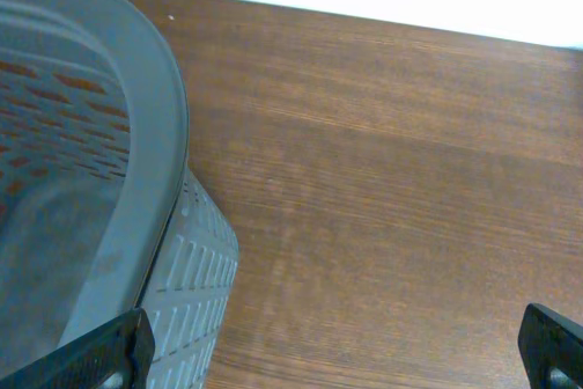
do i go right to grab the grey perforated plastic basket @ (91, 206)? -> no
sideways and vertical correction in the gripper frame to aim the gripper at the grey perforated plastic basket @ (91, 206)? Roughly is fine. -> 25 cm to the left; 11 cm down
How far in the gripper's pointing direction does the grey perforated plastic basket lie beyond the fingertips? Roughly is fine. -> about 27 cm
